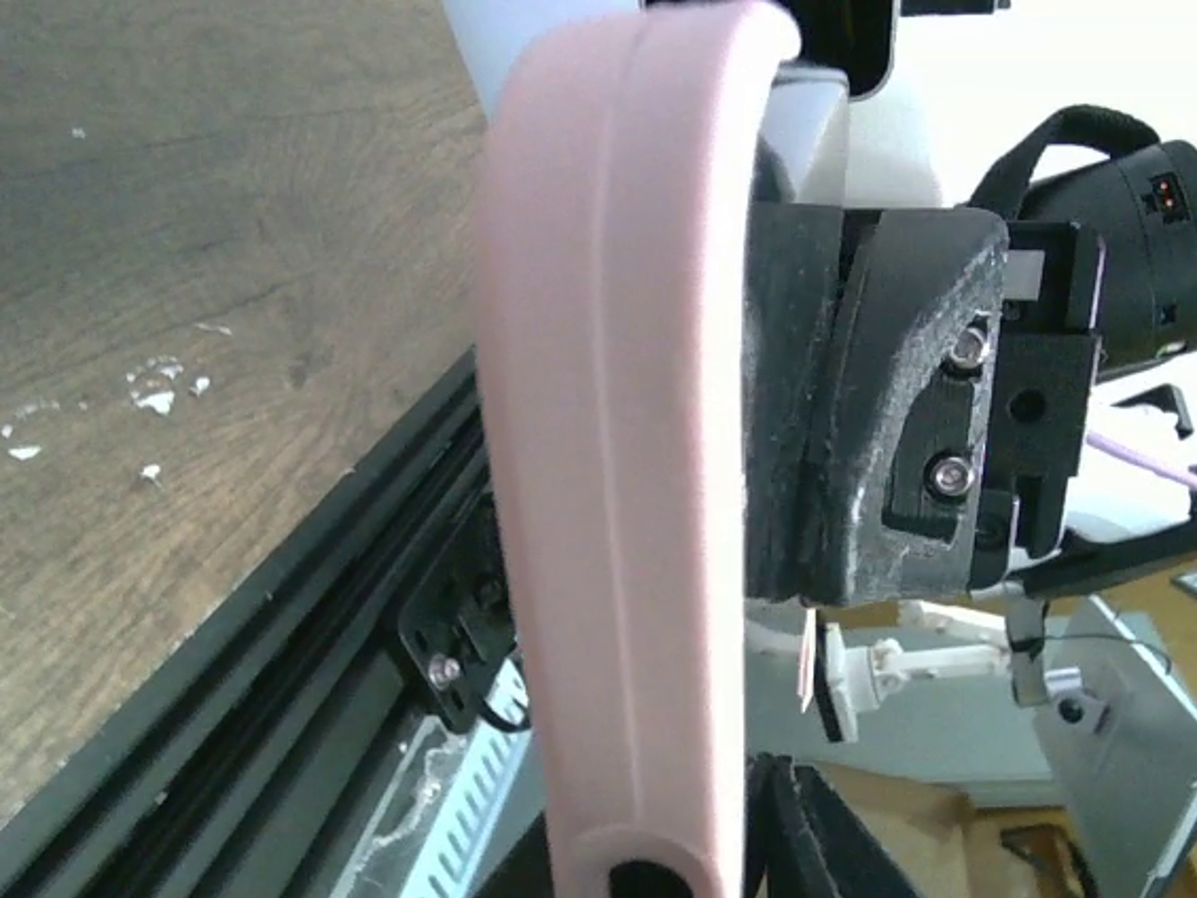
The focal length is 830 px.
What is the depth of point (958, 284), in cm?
11.5
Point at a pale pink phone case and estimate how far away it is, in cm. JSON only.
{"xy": [623, 132], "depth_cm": 4.9}
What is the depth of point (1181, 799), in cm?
65.2
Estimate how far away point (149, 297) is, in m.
0.27
